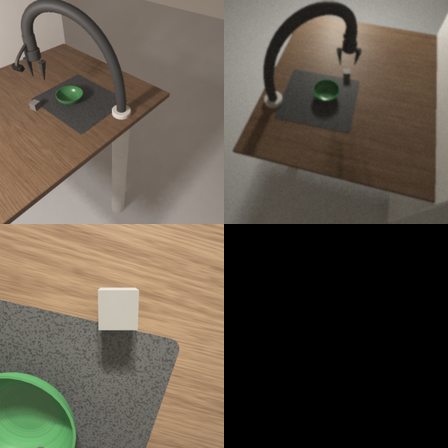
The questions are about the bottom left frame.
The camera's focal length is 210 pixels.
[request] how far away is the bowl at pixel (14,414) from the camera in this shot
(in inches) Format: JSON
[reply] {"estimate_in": 10.4}
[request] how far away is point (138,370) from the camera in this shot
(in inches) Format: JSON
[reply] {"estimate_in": 9.8}
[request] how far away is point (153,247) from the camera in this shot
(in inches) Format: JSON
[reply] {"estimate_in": 8.4}
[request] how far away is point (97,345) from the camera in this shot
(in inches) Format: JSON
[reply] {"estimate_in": 9.5}
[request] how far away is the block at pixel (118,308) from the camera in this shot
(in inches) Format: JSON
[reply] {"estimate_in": 7.7}
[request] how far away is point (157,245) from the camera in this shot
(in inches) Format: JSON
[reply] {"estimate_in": 8.4}
